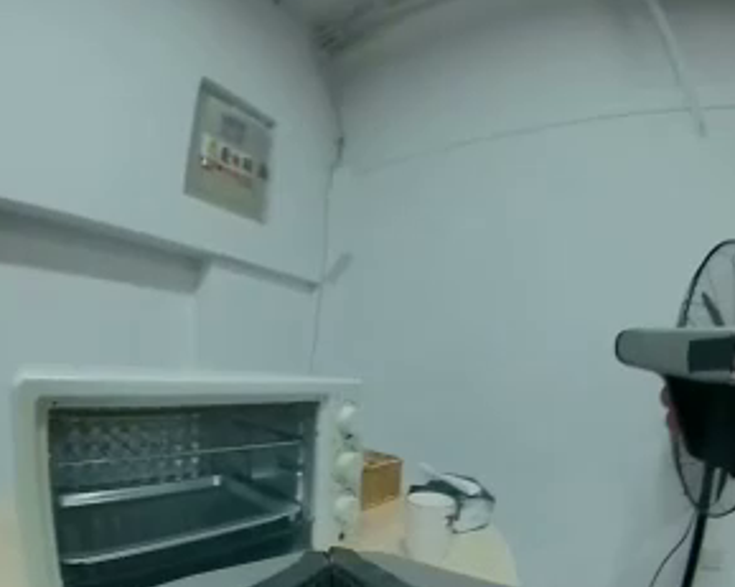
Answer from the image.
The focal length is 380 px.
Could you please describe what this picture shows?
The picture shows a white toaster oven on a table with a brown box and a white mug, set against pale walls, with a panel on the wall and a fan at the right edge.
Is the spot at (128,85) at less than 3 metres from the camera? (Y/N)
Y
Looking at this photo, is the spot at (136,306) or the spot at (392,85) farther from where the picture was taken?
The spot at (392,85)
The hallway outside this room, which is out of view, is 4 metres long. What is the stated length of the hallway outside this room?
4 metres
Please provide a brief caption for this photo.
White toaster oven and mug in a room corner
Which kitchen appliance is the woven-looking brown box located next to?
The brown box is next to the toaster oven.
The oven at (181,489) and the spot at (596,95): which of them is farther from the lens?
The spot at (596,95)
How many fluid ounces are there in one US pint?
There are 16 US fluid ounces in one US pint.
